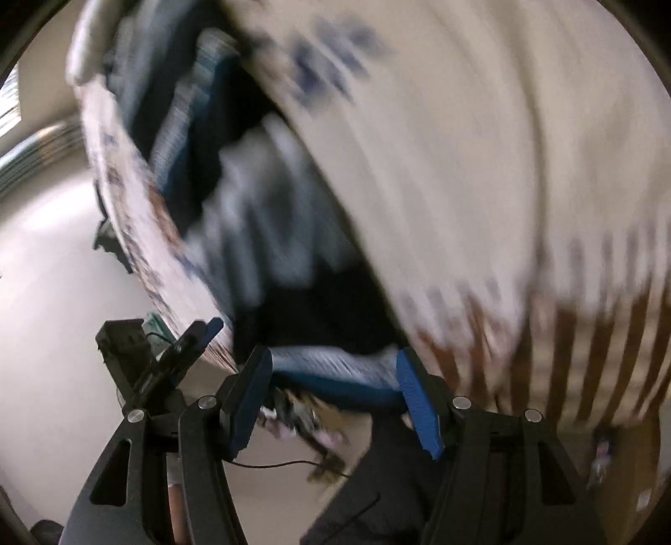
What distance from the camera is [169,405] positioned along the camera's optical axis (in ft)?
0.70

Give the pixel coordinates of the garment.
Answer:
(336, 373)

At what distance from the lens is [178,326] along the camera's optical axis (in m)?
0.59

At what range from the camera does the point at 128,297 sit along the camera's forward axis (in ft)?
4.83

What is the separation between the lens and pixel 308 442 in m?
2.47

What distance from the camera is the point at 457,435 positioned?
6.6cm

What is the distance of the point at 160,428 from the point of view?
0.207 ft

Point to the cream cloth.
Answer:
(482, 167)

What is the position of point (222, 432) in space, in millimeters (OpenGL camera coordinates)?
(-37, -48, -68)

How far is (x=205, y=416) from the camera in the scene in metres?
0.07

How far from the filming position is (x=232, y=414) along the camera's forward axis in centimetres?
7.4

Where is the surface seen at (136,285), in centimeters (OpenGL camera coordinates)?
(-152.8, -0.1, -152.4)

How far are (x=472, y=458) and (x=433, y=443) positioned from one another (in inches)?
0.75
